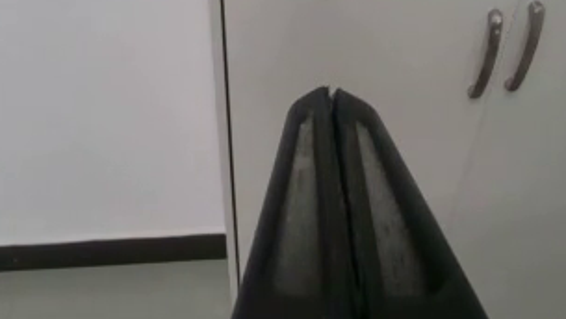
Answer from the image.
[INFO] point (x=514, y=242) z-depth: 72.1 centimeters
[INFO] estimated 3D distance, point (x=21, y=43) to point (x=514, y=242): 64.9 centimeters
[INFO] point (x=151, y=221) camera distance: 102.6 centimeters
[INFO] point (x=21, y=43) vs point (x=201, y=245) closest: point (x=21, y=43)
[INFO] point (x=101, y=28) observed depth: 75.8 centimeters
